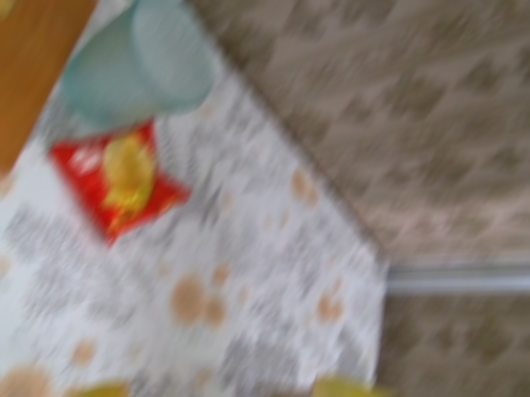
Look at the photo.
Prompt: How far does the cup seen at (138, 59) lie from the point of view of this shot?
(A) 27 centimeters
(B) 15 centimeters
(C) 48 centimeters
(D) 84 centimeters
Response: A

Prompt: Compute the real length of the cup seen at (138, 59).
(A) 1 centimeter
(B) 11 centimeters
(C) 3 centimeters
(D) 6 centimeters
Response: B

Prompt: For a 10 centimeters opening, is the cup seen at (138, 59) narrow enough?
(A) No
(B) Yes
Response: B

